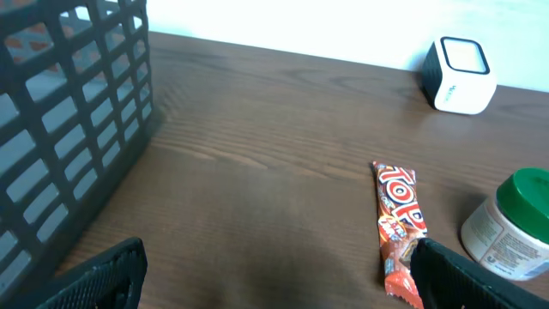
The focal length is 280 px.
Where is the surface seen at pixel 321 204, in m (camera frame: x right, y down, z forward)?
(0.047, 0.052, 0.294)

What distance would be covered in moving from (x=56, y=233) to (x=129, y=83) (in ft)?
0.449

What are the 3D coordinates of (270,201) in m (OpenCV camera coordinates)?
(-0.006, 0.048, 0.290)

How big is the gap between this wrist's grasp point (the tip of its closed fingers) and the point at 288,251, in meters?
0.165

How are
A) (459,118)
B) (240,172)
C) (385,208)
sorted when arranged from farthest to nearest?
1. (459,118)
2. (240,172)
3. (385,208)

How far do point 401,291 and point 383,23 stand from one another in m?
0.483

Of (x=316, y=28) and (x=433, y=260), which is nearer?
(x=433, y=260)

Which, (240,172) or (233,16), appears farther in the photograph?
(233,16)

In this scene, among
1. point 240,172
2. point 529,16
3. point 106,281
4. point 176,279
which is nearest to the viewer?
point 106,281

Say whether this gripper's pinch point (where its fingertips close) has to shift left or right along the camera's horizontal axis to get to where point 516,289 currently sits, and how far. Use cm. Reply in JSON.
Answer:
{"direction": "right", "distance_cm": 5.3}

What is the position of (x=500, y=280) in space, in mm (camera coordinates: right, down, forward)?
(52, 29, 64)

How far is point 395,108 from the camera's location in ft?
1.484

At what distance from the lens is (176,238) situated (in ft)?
0.817

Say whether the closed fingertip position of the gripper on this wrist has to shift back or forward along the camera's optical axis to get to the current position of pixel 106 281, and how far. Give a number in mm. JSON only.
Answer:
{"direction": "back", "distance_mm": 19}

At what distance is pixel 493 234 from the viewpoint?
0.781 feet

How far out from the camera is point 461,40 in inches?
18.77

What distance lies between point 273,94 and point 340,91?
11.9 cm

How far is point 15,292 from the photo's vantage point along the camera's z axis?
0.172 meters

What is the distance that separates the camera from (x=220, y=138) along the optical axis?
1.165ft

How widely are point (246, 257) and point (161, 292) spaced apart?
0.234 feet

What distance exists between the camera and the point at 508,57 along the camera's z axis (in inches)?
20.86

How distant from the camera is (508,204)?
0.736 ft

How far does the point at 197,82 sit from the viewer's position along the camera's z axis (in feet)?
1.477

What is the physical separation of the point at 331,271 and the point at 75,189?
0.216 meters

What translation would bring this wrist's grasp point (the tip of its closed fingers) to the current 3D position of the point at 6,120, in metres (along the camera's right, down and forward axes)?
(-0.134, -0.051, 0.042)

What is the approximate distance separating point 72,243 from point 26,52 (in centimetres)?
15.9

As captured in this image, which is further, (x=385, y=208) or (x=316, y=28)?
(x=316, y=28)
